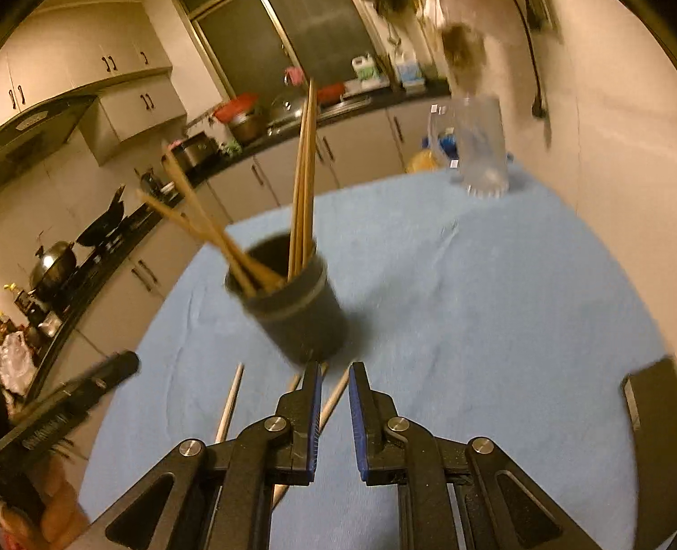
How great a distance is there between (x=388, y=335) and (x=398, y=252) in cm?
12.4

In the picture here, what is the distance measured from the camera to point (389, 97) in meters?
1.208

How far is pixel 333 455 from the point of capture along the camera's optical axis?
176 mm

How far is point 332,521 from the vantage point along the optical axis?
0.134m

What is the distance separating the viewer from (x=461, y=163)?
1.229 ft

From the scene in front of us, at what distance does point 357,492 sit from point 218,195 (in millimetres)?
1687

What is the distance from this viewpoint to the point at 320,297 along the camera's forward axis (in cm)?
21.7

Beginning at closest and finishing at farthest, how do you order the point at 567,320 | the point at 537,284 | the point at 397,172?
1. the point at 567,320
2. the point at 537,284
3. the point at 397,172

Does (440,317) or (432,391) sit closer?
(432,391)

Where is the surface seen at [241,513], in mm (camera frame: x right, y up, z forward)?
(-21, -50, 40)

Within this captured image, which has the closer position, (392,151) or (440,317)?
(440,317)

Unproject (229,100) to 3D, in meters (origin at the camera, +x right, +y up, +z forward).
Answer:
(-0.778, 1.294, 1.616)

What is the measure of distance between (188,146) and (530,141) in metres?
1.599

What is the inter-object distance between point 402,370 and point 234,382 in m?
0.170

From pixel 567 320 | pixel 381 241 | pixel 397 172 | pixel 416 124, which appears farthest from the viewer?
pixel 397 172

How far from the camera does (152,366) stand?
1.072ft

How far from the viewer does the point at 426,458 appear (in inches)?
2.33

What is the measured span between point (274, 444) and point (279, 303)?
13.4cm

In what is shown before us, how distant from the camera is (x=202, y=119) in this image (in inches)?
64.92

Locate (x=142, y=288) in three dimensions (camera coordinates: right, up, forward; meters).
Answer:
(-0.816, -0.037, 0.942)

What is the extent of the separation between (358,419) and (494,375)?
0.154 metres

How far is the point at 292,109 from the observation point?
65.15 inches

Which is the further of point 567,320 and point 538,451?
point 567,320
